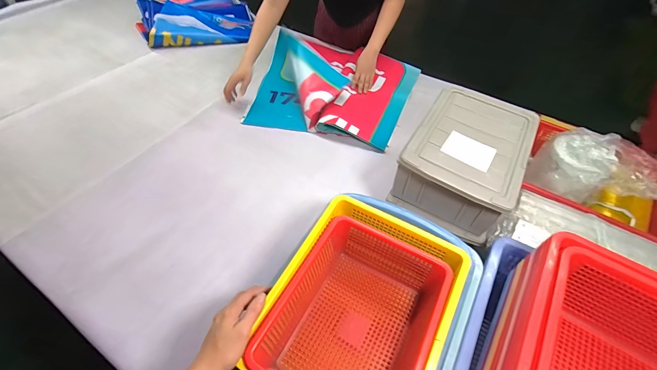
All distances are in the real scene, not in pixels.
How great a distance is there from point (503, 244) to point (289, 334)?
0.397m

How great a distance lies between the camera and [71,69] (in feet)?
4.198

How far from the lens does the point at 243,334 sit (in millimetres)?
404

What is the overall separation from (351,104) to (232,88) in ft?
1.295

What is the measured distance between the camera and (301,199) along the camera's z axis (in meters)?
0.816

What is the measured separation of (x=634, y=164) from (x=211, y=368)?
85.7 cm

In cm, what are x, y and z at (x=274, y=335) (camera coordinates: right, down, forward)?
(-8.5, 23.6, 49.1)

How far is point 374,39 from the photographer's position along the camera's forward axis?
111.7 cm

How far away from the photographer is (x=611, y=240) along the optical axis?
0.599 meters

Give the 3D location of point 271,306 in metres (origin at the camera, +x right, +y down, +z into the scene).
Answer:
(-0.082, 0.174, 0.450)

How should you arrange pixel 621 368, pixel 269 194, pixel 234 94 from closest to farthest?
pixel 621 368 < pixel 269 194 < pixel 234 94

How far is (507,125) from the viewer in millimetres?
676

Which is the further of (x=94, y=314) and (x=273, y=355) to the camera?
(x=94, y=314)

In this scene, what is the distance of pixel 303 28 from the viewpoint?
133.0 centimetres

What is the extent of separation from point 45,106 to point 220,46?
65.8 cm

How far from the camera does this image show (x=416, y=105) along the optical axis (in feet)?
3.631

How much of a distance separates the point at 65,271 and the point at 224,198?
35.7 centimetres

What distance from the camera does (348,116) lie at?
3.288 feet

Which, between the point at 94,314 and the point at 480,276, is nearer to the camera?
the point at 480,276

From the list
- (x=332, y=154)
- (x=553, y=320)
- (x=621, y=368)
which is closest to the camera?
(x=553, y=320)

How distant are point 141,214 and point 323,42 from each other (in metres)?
0.991

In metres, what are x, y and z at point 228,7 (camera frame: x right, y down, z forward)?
(-0.480, -0.845, 1.502)

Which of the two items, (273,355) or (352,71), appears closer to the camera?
(273,355)
